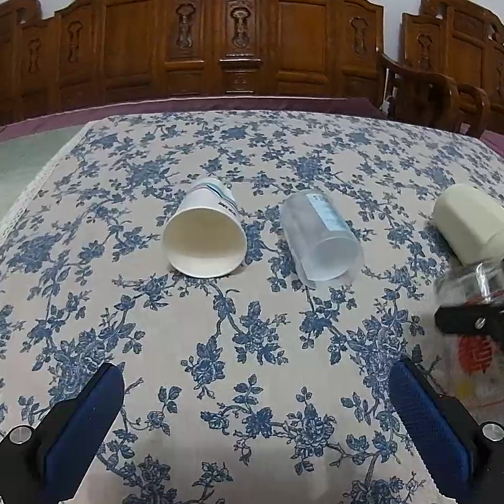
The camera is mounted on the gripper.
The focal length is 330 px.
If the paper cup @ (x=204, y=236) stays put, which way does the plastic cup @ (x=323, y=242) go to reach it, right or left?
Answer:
Left.
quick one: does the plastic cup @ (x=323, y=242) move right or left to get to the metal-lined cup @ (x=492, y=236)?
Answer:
Right.
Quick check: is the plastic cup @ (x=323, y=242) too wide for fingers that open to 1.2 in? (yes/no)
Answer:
Yes.
